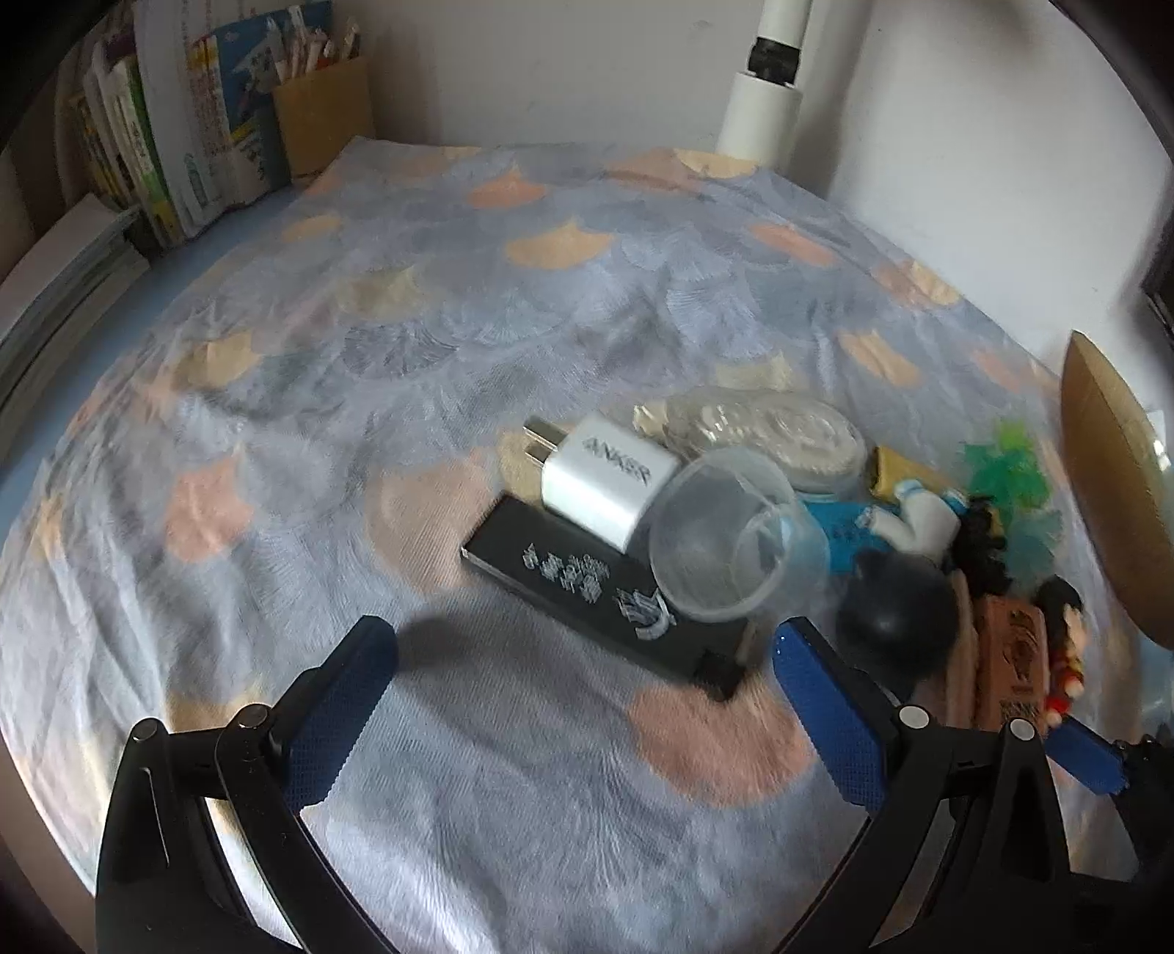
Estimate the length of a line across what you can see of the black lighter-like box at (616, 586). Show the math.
Actual size ≈ 2.3 cm
Endpoints: (589, 637), (632, 558)
Apparent size = √((632 − 589)² + (637 − 558)²) = 90 px
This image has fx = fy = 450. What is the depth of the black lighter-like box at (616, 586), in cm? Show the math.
Distance from the camera = focal length × actual size ÷ apparent size = 450 × 2.3 ÷ 90 = 11.5 cm
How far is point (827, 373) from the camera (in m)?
0.184
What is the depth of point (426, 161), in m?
0.274
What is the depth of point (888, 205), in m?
0.254
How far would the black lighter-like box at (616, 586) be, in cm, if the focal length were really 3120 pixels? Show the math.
Distance from the camera = focal length × actual size ÷ apparent size = 3120 × 2.3 ÷ 90 = 79.7 cm
